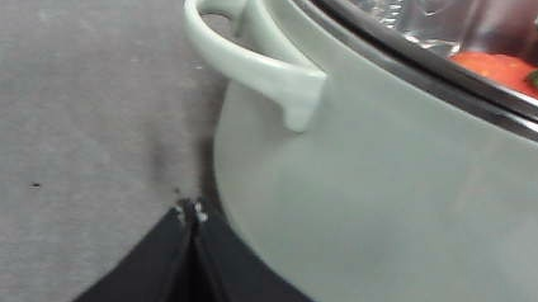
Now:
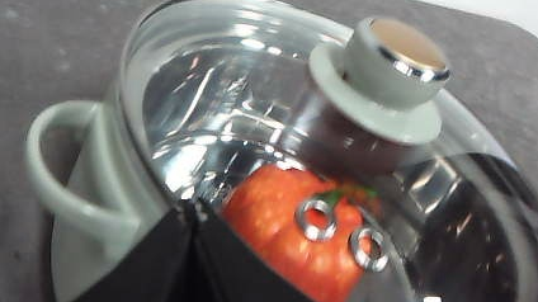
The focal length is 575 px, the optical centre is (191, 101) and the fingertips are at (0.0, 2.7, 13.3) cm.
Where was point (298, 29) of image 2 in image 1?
out of view
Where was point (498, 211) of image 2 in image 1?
out of view
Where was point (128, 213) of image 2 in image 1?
[311, 67]
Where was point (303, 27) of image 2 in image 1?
out of view
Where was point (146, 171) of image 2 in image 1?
[328, 15]
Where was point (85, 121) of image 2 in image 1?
[242, 1]
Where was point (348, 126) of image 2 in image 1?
out of view
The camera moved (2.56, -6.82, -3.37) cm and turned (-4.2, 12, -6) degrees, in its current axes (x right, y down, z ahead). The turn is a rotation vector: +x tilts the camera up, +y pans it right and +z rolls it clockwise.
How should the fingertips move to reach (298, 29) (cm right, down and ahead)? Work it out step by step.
Same point in image 1: out of view, so can't triangulate
Estimated depth: about 37.0 cm
Right of the camera = (x - centre x) * depth / focal length = (298 - 191) * 37.0 / 575 = 6.9 cm
Down from the camera = (y - centre y) * depth / focal length = (29 - 101) * 37.0 / 575 = -4.6 cm
Offset = (right, down, depth) - fingertips = (6.9, -4.6, 37.0) - (0.0, 2.7, 13.3) = (6.9, -7.3, 23.7) cm
If I closed now, would that point be between the fingertips? no
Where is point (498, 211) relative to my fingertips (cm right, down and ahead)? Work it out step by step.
Same point in image 1: out of view, so can't triangulate
Estimated depth: about 31.9 cm
Right of the camera = (x - centre x) * depth / focal length = (498 - 191) * 31.9 / 575 = 17.0 cm
Down from the camera = (y - centre y) * depth / focal length = (211 - 101) * 31.9 / 575 = 6.1 cm
Offset = (right, down, depth) - fingertips = (17.0, 6.1, 31.9) - (0.0, 2.7, 13.3) = (17.0, 3.4, 18.6) cm
If I closed now, would that point be between the fingertips? no
